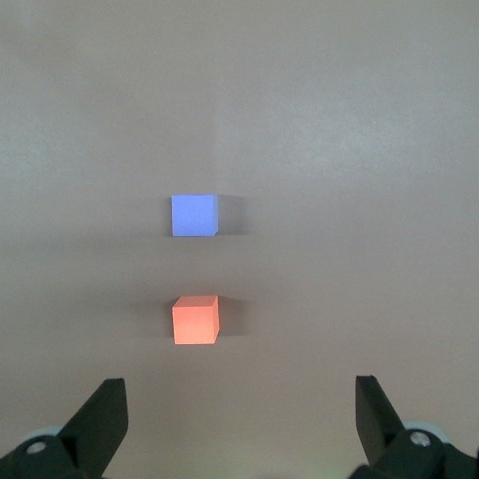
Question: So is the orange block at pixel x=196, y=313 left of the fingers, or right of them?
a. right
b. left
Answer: b.

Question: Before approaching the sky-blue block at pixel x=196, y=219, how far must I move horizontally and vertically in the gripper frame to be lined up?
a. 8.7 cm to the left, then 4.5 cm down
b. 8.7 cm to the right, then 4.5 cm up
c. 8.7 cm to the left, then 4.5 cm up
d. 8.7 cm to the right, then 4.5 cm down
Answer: c.

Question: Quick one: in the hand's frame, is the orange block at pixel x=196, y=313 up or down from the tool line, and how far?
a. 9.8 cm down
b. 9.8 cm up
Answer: a.

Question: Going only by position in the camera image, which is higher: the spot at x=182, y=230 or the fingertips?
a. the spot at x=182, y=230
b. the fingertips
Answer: a.

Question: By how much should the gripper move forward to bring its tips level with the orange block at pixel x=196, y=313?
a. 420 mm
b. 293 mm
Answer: a.

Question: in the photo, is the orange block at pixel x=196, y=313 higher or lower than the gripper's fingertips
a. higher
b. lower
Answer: a.

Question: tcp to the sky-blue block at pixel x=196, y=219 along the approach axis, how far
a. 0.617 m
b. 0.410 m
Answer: b.

